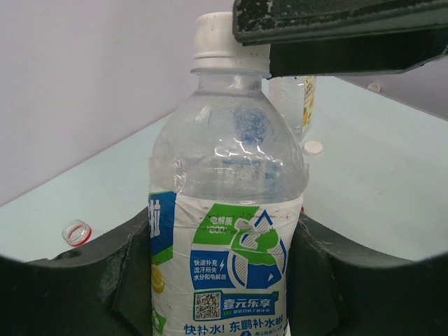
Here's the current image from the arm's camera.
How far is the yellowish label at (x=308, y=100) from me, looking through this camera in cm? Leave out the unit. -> 55.6
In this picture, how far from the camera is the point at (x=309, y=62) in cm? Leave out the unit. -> 15.2
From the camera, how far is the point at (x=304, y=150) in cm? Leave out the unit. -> 59.3
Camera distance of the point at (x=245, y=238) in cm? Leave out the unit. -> 9.4
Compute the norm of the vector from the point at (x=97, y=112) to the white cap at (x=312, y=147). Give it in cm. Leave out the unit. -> 50.9
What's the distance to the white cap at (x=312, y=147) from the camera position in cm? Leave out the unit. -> 59.3
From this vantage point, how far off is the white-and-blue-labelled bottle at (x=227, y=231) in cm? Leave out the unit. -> 9.3
